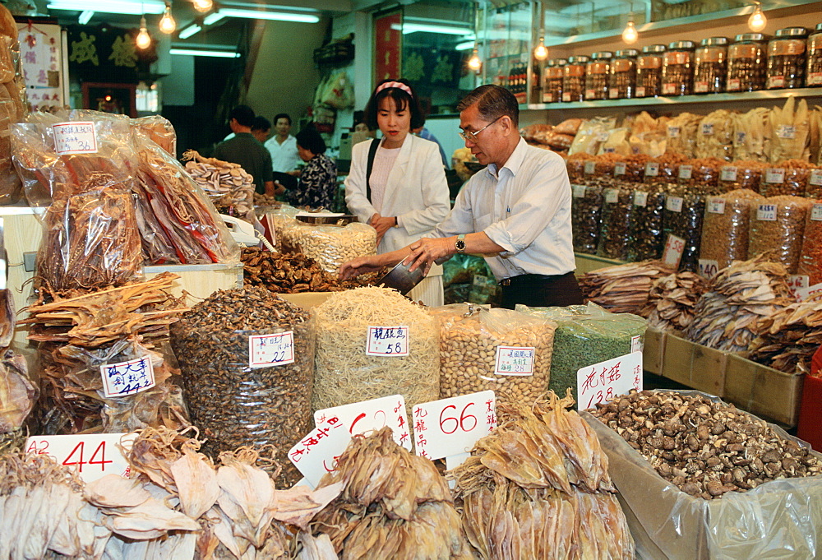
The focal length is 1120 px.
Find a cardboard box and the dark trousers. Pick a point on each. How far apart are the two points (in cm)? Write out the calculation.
Cardboard box: pixel (764, 390), depth ≈ 331.9 cm
Dark trousers: pixel (541, 291), depth ≈ 364.6 cm
Gap across the image ≈ 68.5 cm
Depth gap = 364.6 - 331.9 = 32.7 cm
Straight-line distance = sqrt(gap across the image^2 + depth gap^2) = sqrt(68.5^2 + 32.7^2) = 75.9 cm
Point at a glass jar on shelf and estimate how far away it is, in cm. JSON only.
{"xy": [787, 58], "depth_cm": 463.5}
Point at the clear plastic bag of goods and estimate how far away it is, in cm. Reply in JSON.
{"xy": [248, 371], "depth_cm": 242.4}
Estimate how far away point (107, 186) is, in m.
2.764
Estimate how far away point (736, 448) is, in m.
2.571
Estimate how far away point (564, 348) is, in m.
2.811
